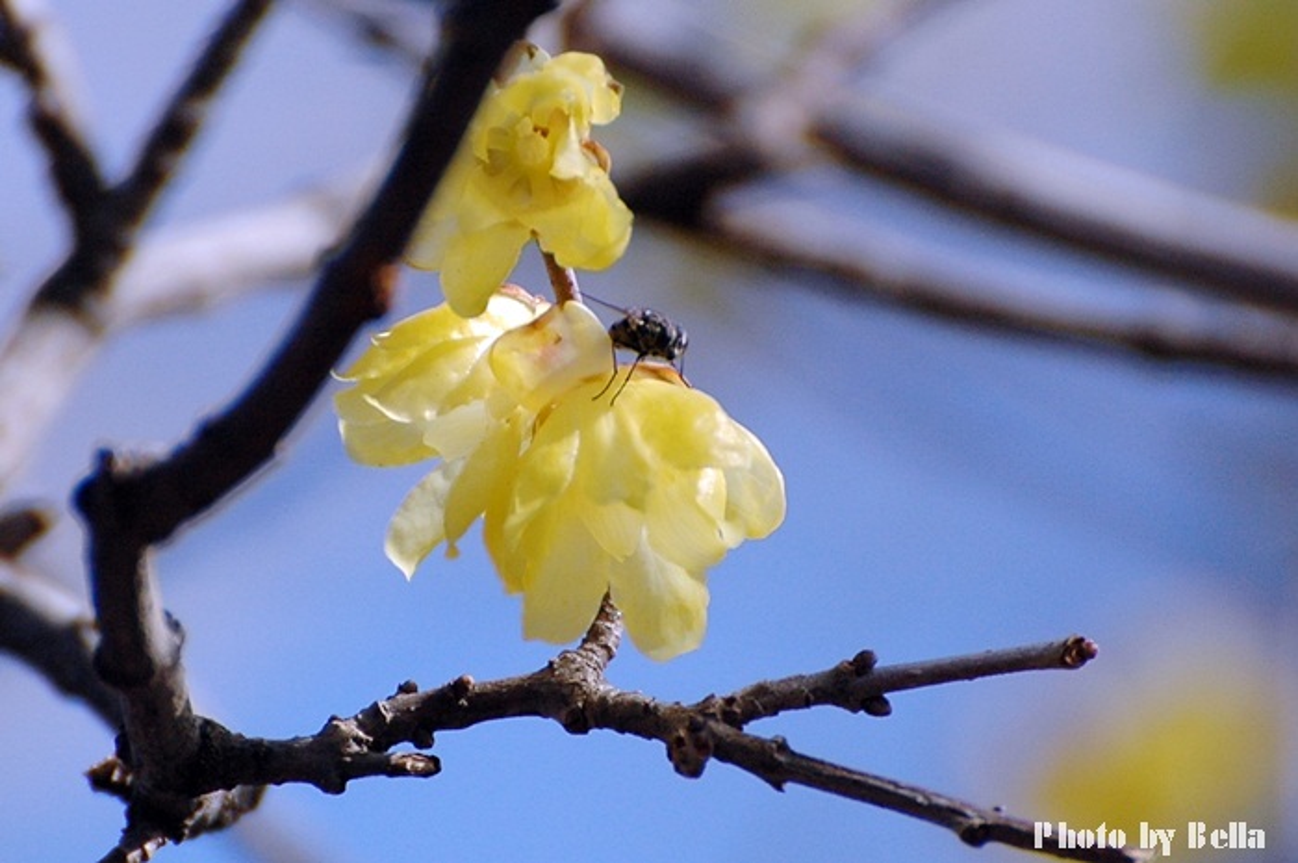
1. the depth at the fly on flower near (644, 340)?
199 mm.
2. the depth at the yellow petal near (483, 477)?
191 mm.
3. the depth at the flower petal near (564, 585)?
195 mm.
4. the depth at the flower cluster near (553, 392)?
191 mm.
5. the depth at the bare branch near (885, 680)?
171 mm.
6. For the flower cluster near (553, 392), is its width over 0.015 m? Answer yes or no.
Yes.
